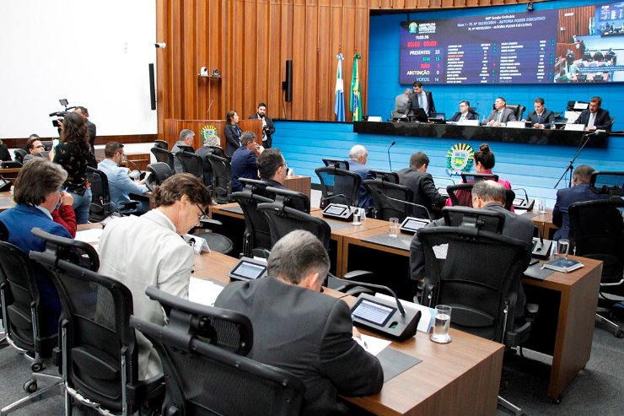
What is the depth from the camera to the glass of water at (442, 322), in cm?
231.6
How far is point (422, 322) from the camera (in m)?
2.430
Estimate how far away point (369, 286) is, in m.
2.330
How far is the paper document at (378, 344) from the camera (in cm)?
222.9
